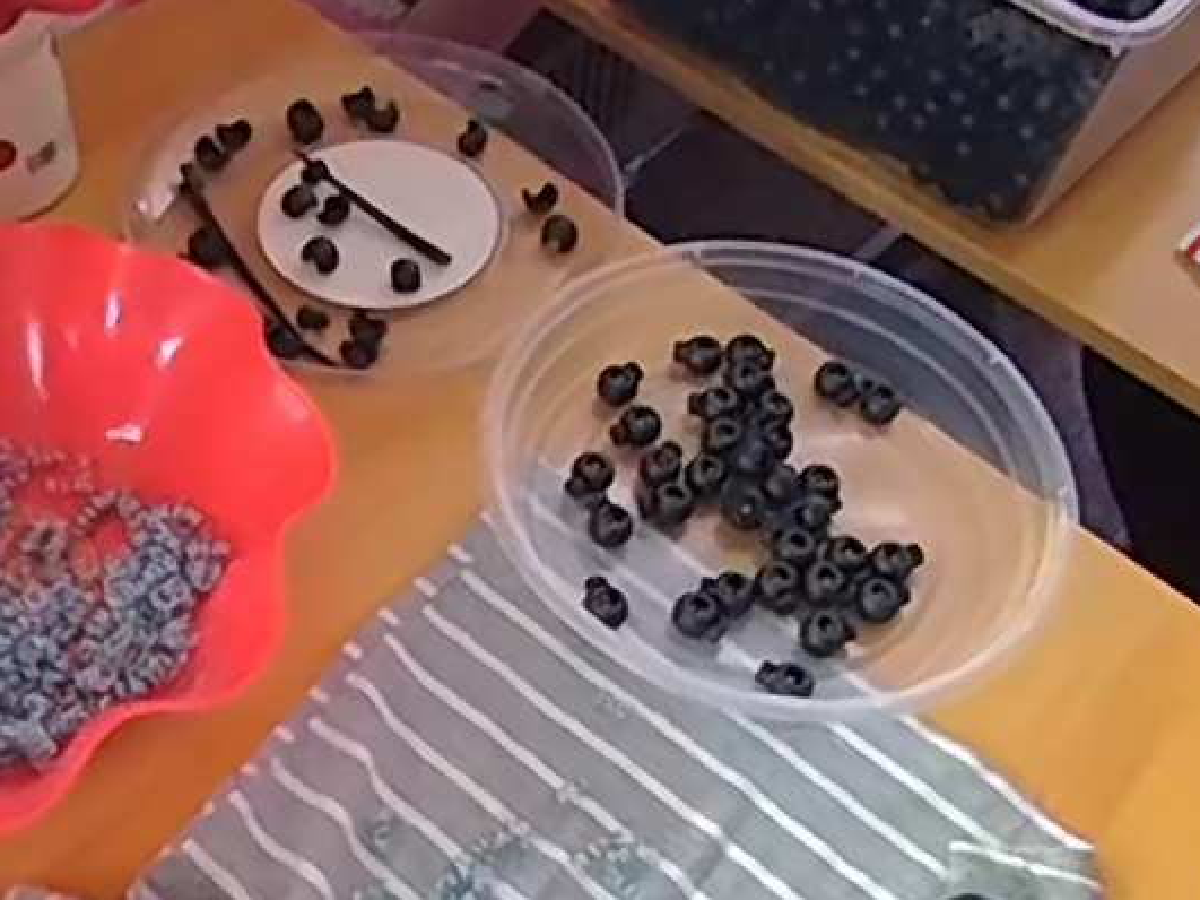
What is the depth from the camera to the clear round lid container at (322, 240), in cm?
62.5
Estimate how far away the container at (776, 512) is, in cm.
53.2
